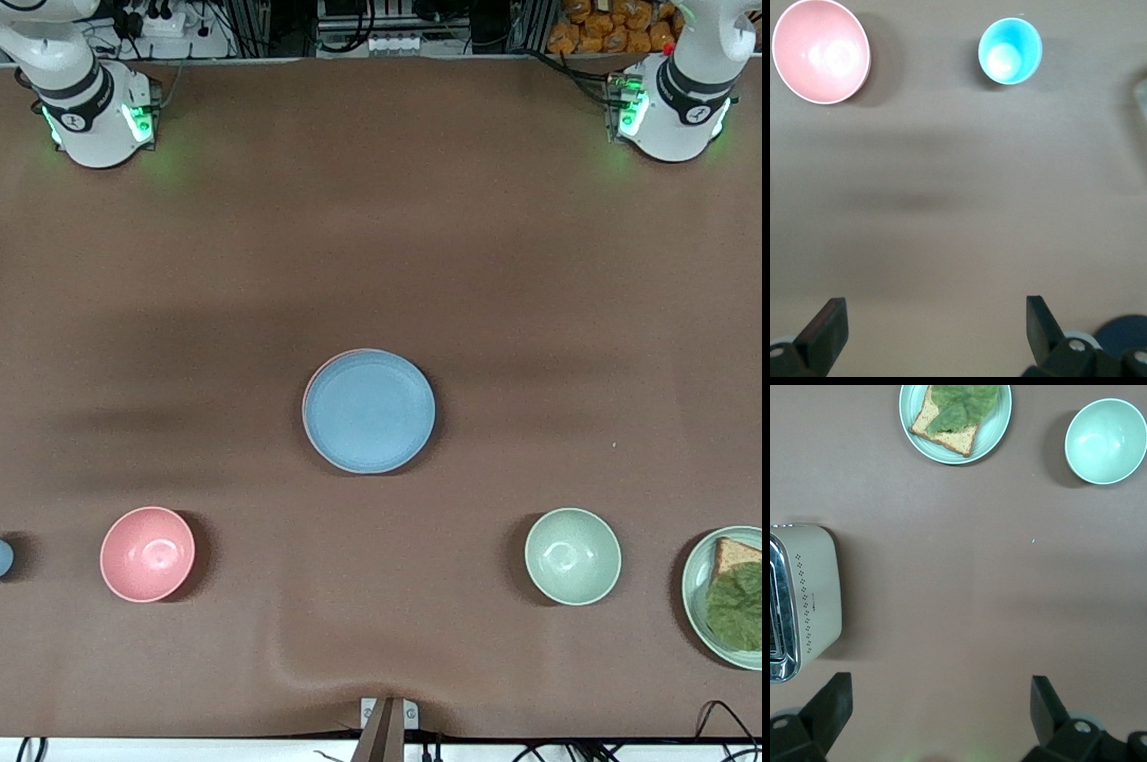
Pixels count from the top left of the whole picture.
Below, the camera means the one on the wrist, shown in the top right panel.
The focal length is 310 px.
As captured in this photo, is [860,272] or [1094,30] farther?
[860,272]

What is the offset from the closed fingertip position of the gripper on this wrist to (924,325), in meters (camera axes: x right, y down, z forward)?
(-0.054, 0.198, 0.407)

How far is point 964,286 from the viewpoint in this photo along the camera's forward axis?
0.545 m

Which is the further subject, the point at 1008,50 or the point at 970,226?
the point at 970,226

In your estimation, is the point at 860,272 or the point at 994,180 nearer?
the point at 994,180

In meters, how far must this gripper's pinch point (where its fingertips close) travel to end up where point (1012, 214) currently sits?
0.357

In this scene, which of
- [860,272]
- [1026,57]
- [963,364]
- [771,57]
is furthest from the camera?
[963,364]

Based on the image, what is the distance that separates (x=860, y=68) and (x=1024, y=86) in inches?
9.75

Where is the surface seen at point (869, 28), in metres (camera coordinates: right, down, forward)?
(-0.131, -0.237, 0.449)

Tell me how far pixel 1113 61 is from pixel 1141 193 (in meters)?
0.210

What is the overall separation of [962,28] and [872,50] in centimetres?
14.0

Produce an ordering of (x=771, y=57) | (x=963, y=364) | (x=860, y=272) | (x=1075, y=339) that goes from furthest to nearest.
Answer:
(x=963, y=364) → (x=860, y=272) → (x=771, y=57) → (x=1075, y=339)

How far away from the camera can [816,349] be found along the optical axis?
0.381 feet

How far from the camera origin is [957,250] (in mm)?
528

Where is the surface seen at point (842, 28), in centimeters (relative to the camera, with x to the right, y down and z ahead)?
(-16.7, -23.2, 43.5)

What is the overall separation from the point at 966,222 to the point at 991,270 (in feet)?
0.322

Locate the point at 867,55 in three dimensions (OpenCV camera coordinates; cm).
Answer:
(-13.1, -19.0, 43.2)

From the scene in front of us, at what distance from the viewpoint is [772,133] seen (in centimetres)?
49.7

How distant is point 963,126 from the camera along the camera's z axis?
18.72 inches

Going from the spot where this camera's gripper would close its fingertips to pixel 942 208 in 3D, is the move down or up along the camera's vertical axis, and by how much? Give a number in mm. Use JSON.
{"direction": "up", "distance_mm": 27}

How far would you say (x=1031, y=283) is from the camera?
536 millimetres

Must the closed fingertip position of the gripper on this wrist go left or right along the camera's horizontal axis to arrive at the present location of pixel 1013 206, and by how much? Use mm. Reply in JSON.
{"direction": "right", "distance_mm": 102}

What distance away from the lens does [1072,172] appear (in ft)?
1.586

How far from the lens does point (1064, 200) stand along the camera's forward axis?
496mm

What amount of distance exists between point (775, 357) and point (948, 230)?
422mm

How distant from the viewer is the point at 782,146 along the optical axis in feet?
1.645

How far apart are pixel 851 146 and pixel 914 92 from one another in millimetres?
135
